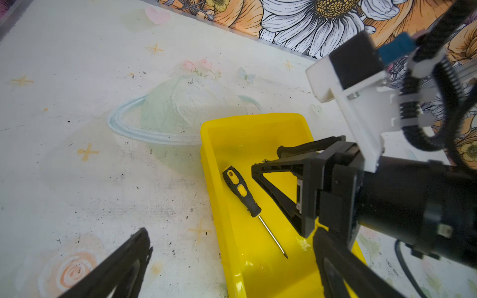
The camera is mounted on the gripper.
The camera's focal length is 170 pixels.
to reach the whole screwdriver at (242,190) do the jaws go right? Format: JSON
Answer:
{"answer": true}
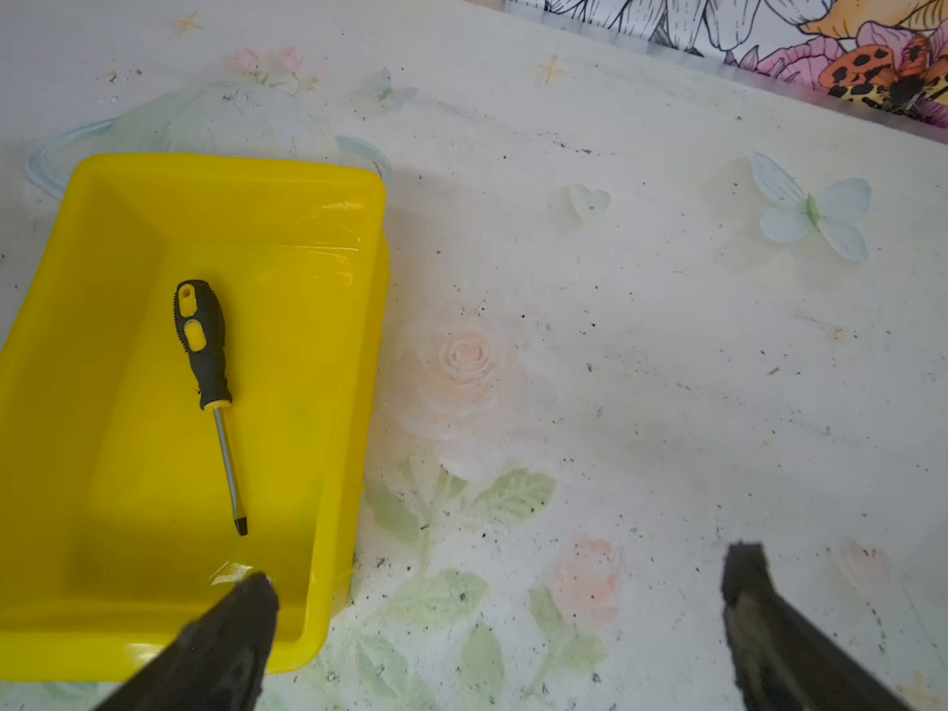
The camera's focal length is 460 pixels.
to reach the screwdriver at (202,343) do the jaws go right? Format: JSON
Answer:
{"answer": false}
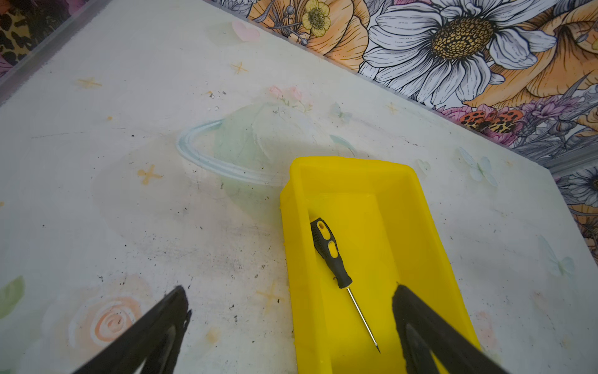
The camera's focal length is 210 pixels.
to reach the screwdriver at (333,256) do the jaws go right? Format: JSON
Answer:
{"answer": true}
